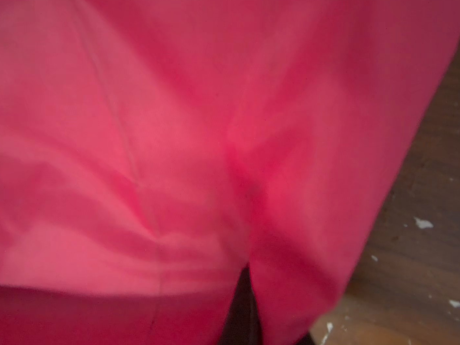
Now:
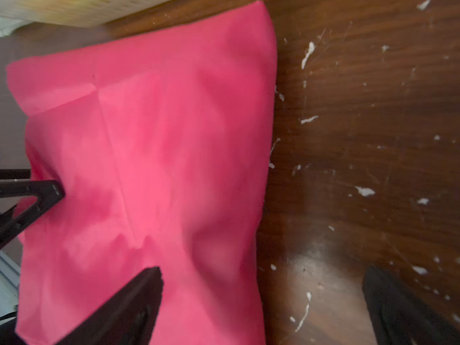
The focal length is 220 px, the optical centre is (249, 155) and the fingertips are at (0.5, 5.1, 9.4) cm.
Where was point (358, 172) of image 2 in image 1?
[422, 203]
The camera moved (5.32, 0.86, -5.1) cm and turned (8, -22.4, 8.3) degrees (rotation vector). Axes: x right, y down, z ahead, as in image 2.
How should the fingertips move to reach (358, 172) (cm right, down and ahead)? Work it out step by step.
In image 1: (422, 203)
Lens distortion: small
With the camera's turn undone = (422, 203) rotated by (-8, 22.4, -8.3) degrees = (671, 226)
Shift in x = 671 - 358 = 313 px
Pixels from centre = 671 - 249 = 422 px
Depth = (focal length * move right - pixels from centre * move ahead) / shift = (220 * 5.32 - 422 * (-5.1)) / 313 = (1170.4 - (-2152.2)) / 313 = 3322.6 / 313 = 10.6 cm
Right of the camera = (x - centre x) * depth / focal length = (358 - 249) * 10.6 / 220 = 5.3 cm
Down from the camera = (y - centre y) * depth / focal length = (172 - 155) * 10.6 / 220 = 0.8 cm
From the fingertips = (right, down, depth) - fingertips = (5.3, 0.8, 10.6) - (0.5, 5.1, 9.4) = (4.8, -4.3, 1.2) cm
If I closed now, would that point be between the fingertips? no
